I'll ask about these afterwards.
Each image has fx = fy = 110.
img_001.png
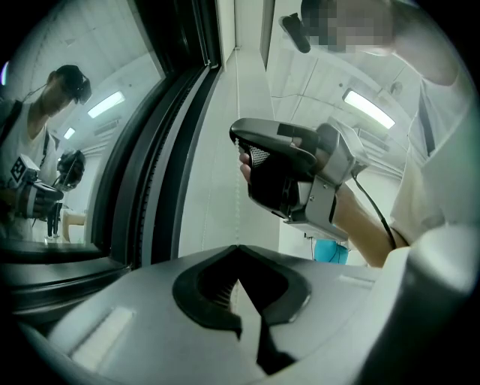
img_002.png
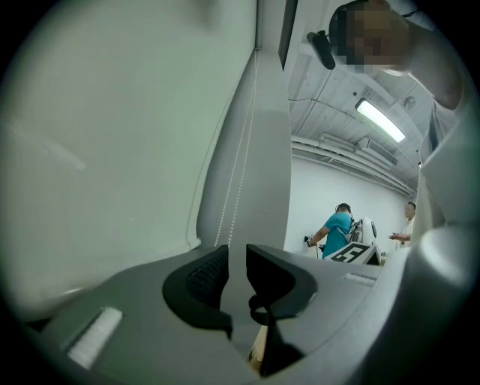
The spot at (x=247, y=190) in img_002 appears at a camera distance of 28 cm.
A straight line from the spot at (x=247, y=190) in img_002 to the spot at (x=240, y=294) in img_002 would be 27 cm long.
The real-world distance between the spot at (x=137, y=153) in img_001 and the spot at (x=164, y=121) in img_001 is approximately 10 cm.
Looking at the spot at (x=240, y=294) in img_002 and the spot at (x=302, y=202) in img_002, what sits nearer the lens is the spot at (x=240, y=294) in img_002.
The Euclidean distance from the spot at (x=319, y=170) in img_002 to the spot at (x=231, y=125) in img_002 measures 256 cm.
